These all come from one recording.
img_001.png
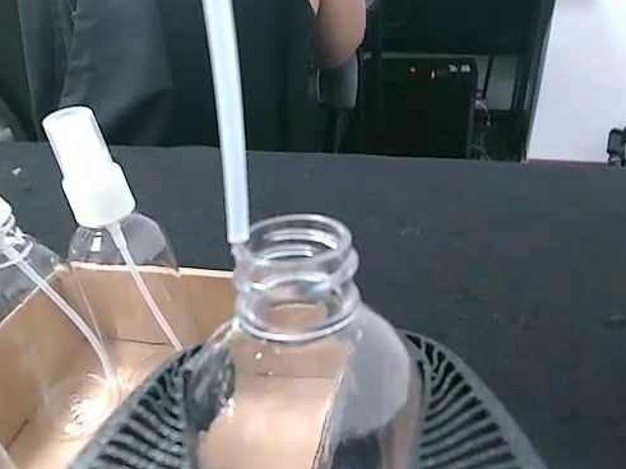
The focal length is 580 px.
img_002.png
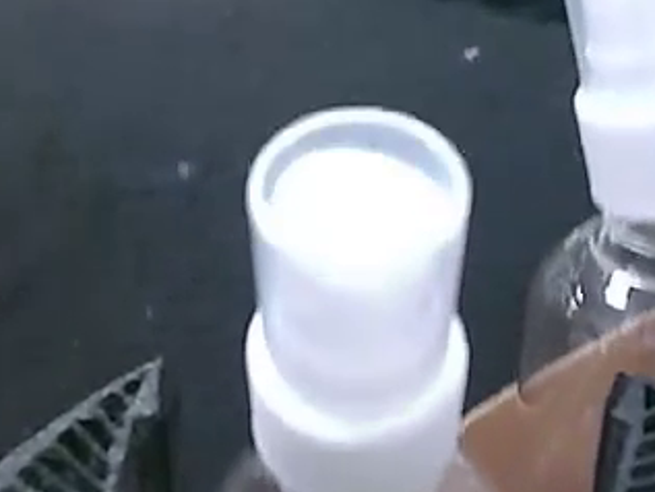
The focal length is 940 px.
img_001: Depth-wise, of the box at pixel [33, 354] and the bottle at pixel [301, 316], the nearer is the bottle.
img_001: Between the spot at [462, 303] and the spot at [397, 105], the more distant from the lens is the spot at [397, 105].
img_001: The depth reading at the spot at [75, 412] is 11.0 in.
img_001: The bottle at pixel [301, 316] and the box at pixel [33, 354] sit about 7.6 in from each other.
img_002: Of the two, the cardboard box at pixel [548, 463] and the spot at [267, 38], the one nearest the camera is the cardboard box at pixel [548, 463].
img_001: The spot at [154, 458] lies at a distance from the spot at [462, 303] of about 9.8 in.
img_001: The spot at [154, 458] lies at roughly 3.6 in from the camera.
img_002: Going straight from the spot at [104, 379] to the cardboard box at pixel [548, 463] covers 5.4 in.
